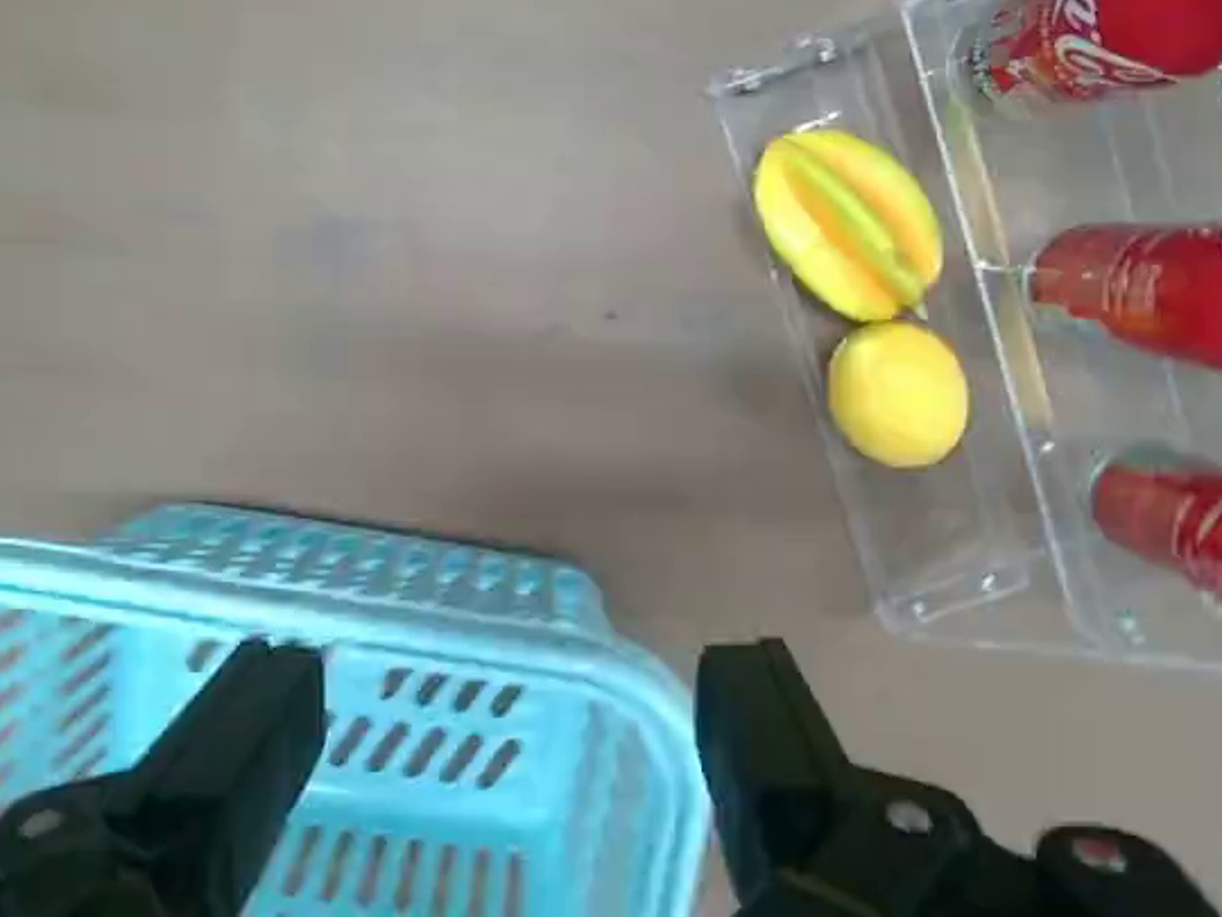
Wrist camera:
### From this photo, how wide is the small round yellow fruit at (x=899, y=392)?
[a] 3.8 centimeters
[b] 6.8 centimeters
b

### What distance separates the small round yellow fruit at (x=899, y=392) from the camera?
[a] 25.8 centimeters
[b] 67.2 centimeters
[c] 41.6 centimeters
c

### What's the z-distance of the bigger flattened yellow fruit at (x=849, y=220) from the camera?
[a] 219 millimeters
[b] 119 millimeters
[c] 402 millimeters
c

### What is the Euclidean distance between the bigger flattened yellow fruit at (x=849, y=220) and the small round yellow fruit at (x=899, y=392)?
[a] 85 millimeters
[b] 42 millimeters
a

